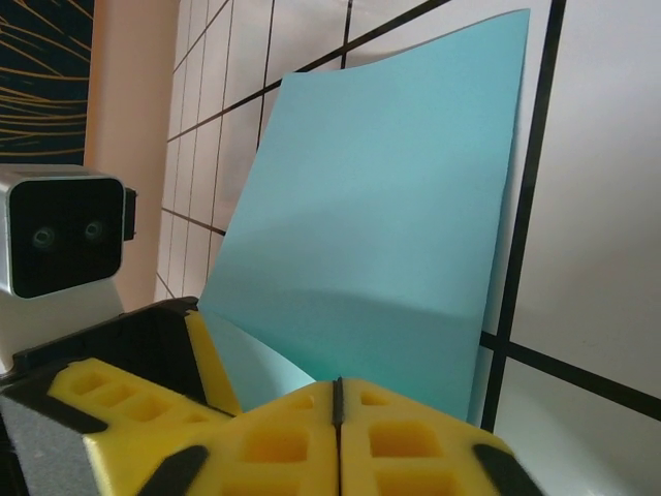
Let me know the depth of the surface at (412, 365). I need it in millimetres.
About 126 millimetres.
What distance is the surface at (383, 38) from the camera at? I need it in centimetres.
About 15.5 centimetres.
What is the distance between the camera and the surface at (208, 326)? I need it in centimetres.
About 16.3 centimetres.
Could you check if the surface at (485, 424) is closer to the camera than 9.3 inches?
Yes.
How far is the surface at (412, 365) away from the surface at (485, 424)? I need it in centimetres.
About 2.7 centimetres.
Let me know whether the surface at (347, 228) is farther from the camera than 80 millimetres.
Yes.
